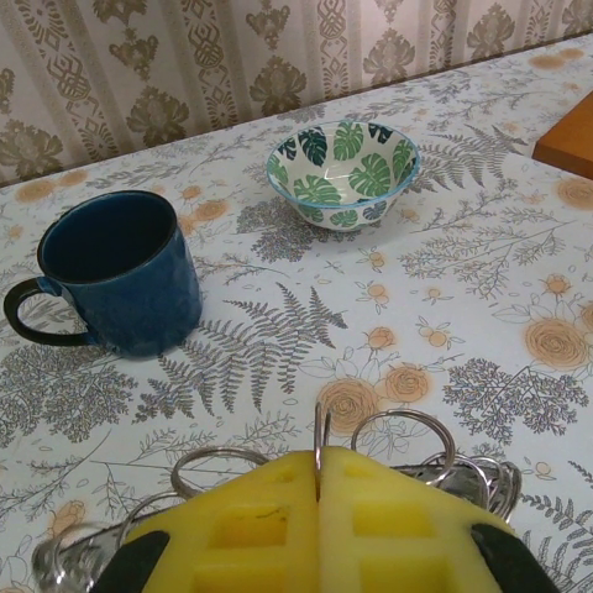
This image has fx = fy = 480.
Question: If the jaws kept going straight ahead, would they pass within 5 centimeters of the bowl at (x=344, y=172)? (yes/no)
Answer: yes

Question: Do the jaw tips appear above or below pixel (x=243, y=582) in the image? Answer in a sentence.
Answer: The jaw tips appear above pixel (x=243, y=582) in the image.

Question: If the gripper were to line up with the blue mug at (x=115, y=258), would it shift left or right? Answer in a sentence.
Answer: To grasp the blue mug at (x=115, y=258), the jaws have to slide left.

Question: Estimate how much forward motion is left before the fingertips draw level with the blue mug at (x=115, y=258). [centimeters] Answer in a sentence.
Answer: Looking down the gripper's axis, the fingertips are behind the blue mug at (x=115, y=258) by 26 centimeters.

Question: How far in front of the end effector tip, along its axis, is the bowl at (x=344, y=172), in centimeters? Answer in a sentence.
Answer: Depth-wise, along the approach, the bowl at (x=344, y=172) lies in front of the fingers by 38 centimeters.

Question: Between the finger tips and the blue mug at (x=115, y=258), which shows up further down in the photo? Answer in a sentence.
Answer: In the photo, the finger tips appear further down.

